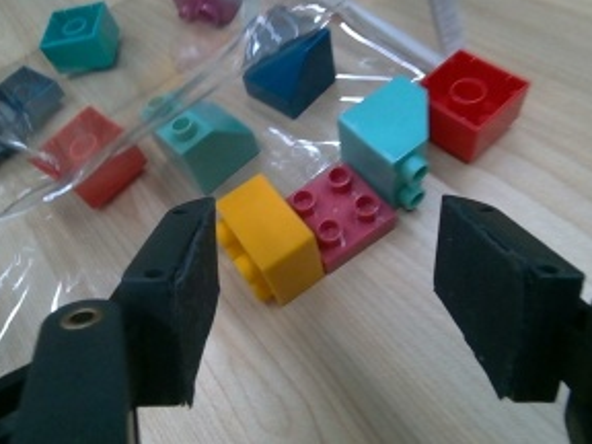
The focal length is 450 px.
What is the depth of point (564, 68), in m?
0.194
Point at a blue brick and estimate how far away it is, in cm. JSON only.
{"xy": [385, 124], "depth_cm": 15.3}
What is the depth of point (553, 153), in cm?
17.2
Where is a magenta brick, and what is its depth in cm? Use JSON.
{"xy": [348, 218], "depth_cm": 16.2}
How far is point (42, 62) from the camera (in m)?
0.263
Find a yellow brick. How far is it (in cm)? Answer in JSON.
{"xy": [266, 239], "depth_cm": 13.8}
